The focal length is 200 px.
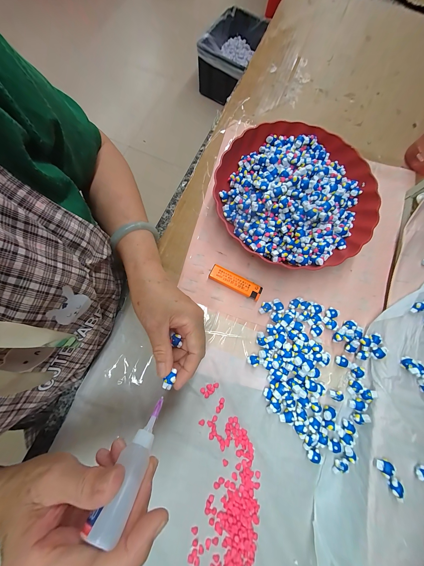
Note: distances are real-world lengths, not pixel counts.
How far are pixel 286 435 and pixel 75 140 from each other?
0.436 metres

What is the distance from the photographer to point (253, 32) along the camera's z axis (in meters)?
1.381

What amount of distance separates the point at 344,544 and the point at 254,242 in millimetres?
375

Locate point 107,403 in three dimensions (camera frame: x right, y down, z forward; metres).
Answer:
(-0.138, 0.158, 0.268)

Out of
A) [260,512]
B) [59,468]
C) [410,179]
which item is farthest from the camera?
[410,179]

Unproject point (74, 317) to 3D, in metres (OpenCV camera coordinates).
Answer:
(-0.134, 0.033, 0.199)

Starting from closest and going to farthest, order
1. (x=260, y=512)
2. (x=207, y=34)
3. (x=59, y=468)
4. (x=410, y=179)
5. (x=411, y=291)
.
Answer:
(x=59, y=468) → (x=260, y=512) → (x=411, y=291) → (x=410, y=179) → (x=207, y=34)

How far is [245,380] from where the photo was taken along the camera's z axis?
0.281 meters

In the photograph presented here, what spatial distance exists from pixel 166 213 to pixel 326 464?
42.5cm

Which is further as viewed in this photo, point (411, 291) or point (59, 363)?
point (411, 291)

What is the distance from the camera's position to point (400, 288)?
0.311 m

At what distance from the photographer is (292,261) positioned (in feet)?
0.979

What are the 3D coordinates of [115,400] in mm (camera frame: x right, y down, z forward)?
(-127, 155, 270)

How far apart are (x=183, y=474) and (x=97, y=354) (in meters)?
0.190

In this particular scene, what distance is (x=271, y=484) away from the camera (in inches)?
10.01

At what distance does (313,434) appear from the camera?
0.262 metres

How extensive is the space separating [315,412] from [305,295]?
0.158 metres

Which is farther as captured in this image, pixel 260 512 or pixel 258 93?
pixel 258 93

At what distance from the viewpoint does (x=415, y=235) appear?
12.82 inches

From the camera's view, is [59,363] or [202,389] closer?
[59,363]

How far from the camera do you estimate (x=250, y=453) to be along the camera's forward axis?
0.850 ft

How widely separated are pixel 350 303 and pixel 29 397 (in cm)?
41.9

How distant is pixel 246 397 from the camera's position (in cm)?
27.6
